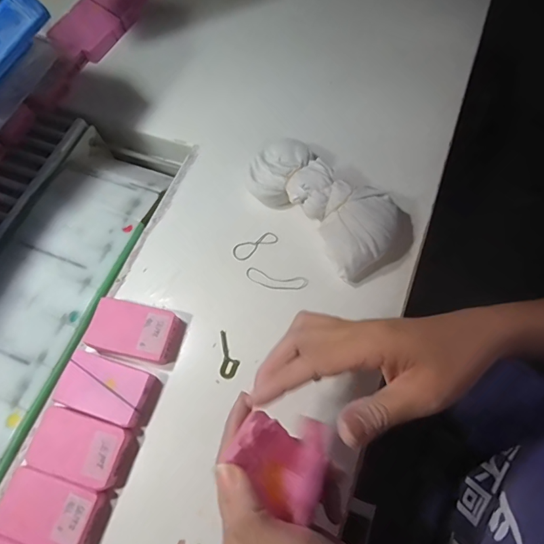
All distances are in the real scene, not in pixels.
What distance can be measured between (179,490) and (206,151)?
1.075 ft

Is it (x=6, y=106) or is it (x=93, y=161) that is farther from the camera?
(x=93, y=161)

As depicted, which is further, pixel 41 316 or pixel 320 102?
pixel 320 102

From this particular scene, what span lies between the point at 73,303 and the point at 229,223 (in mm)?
161

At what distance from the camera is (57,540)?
29.1cm

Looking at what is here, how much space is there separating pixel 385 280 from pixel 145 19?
1.482 ft

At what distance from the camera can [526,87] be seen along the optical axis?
1.051m

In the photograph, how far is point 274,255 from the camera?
0.389 metres

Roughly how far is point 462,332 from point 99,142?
17.26 inches

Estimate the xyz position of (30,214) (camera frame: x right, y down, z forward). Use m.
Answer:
(-0.248, -0.059, 0.421)

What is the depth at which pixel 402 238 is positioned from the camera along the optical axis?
38.5 cm

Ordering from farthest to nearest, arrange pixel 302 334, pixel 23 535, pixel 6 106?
pixel 6 106
pixel 23 535
pixel 302 334

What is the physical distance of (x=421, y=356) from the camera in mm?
237

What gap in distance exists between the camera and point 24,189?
43.8cm

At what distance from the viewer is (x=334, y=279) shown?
377 millimetres

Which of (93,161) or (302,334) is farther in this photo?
(93,161)

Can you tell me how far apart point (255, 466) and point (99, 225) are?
0.281 meters

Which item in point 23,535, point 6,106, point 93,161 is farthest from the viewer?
point 93,161

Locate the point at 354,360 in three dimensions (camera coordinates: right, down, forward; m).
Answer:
(0.048, 0.052, 0.236)

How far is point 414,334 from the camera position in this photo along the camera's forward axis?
24.3 cm

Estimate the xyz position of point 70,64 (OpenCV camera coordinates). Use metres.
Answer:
(-0.237, -0.245, 0.484)

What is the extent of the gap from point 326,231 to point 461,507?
0.253 metres

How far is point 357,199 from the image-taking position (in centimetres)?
35.4
